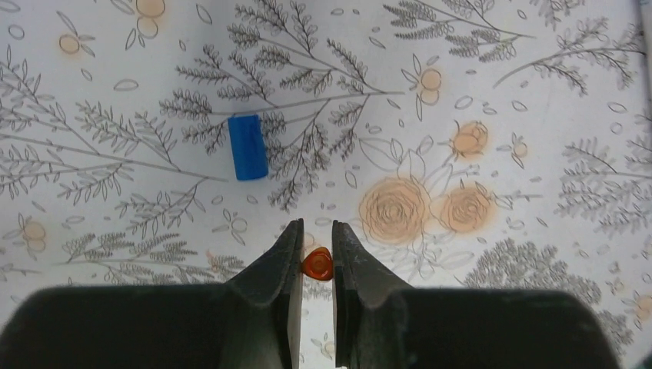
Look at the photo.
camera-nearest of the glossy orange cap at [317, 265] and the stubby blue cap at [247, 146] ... the glossy orange cap
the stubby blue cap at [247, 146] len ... 1.2 inches
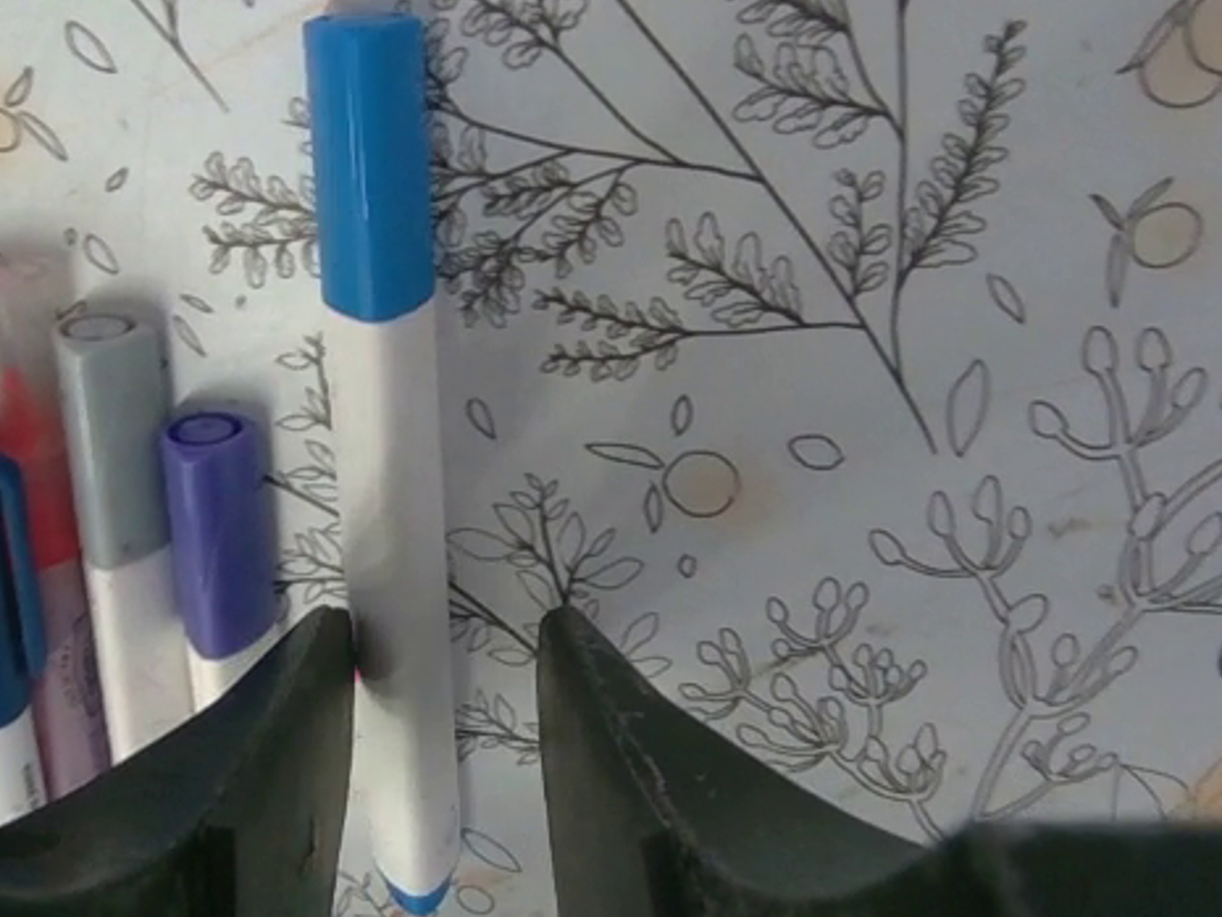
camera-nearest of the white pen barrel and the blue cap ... the blue cap
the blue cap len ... 1.2 inches
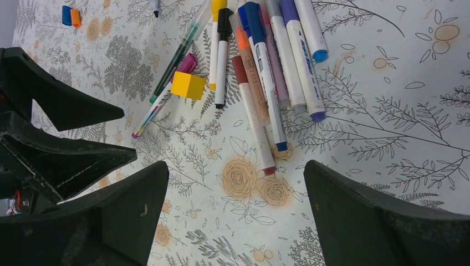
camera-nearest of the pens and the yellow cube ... the pens
